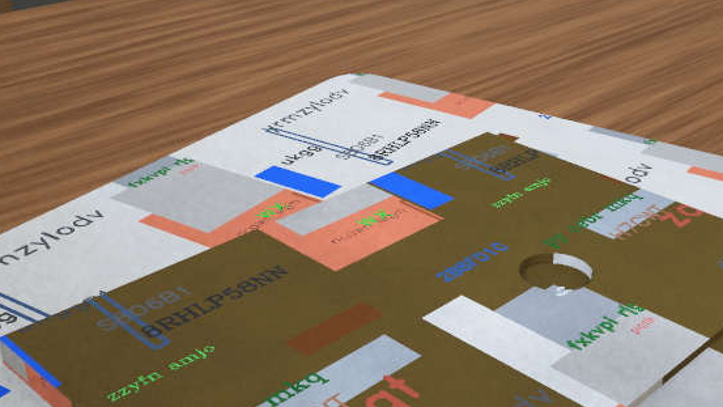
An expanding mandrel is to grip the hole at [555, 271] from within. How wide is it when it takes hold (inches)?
about 1.0 inches

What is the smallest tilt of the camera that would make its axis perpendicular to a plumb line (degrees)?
about 27 deg

